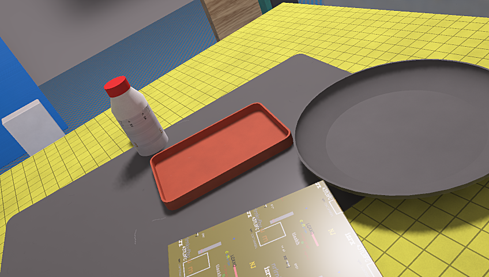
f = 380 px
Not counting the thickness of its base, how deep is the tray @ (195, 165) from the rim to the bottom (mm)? 11 mm
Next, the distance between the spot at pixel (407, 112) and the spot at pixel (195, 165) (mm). 248 mm
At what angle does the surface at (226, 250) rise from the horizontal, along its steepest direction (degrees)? 0°
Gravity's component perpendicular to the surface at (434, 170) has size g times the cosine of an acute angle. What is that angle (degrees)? 0°
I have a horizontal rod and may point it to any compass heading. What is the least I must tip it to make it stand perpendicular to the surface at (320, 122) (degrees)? 64°
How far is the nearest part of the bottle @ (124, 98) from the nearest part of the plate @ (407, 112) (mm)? 198 mm
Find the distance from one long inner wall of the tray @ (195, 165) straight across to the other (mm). 100 mm
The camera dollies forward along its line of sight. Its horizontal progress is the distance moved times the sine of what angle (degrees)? 56°
